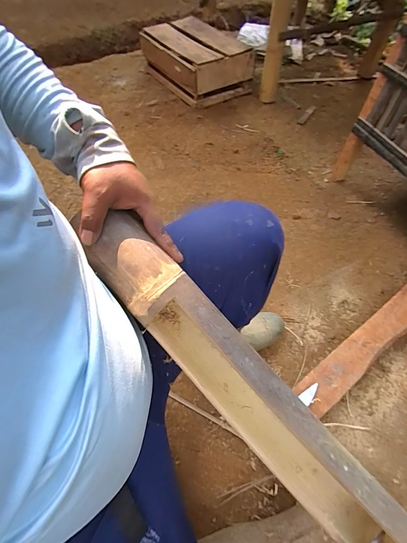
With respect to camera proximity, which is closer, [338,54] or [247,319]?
[247,319]

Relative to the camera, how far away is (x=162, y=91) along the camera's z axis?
1.566m

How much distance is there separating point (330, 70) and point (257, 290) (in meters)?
1.868

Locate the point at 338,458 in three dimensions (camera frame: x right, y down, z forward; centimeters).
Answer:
(14.7, 20.3, 31.9)

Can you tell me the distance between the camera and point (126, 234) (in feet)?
1.123

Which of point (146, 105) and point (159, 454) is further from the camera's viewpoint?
point (146, 105)

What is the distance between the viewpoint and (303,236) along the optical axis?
1.024 m

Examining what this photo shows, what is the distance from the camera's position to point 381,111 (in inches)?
37.40

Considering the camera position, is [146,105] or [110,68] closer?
[146,105]

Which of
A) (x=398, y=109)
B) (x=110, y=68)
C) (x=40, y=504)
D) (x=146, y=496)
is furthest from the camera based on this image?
(x=110, y=68)

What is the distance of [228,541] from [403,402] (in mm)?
520

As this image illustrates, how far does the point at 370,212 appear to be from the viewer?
3.565ft

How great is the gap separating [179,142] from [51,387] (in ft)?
4.237

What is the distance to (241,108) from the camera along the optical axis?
4.775 feet

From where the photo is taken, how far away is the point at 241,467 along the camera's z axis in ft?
2.200

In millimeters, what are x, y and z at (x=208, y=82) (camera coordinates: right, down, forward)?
(27, -955, 1482)

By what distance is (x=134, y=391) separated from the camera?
1.022ft

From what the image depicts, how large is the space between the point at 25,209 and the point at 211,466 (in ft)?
2.270

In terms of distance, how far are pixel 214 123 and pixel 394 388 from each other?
1309 millimetres

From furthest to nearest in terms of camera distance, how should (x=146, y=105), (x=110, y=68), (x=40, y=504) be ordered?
(x=110, y=68), (x=146, y=105), (x=40, y=504)

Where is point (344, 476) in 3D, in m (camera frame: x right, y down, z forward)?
(0.150, 0.218, 0.311)

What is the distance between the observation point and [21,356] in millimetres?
211

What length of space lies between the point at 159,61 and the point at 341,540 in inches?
75.37
